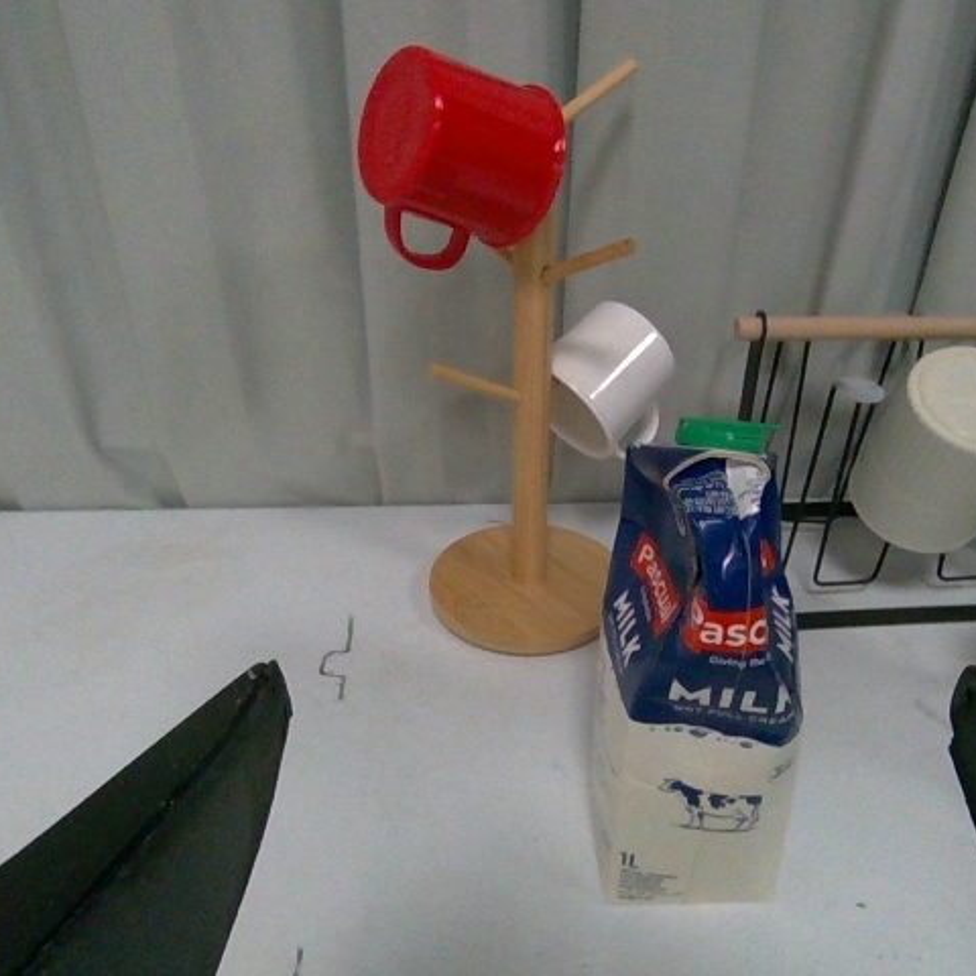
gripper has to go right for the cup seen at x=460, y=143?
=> nope
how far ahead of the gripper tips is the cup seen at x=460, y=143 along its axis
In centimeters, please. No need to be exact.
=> About 28 cm.
